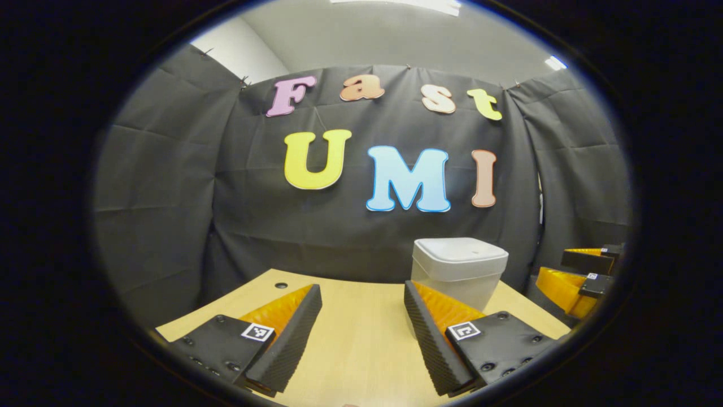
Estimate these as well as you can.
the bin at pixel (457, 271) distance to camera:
12.5 in
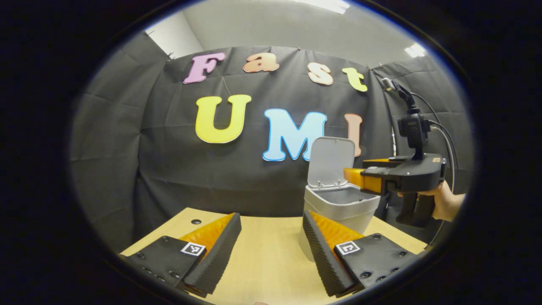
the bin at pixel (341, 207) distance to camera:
11.4 in
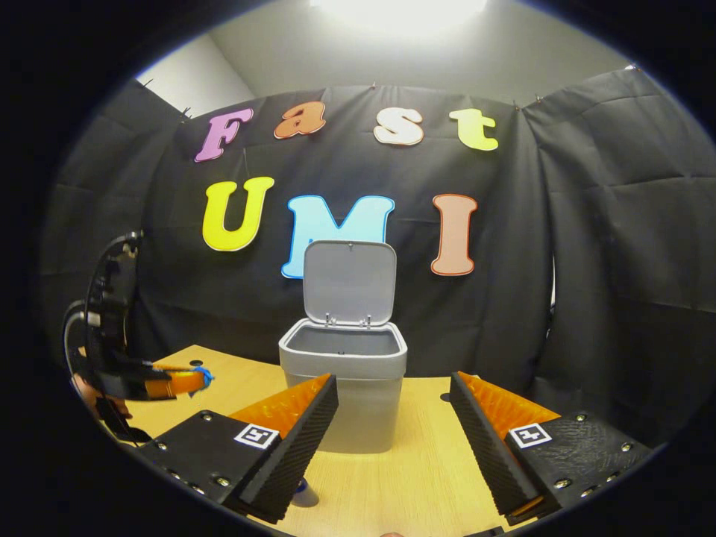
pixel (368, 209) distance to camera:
28.0 in
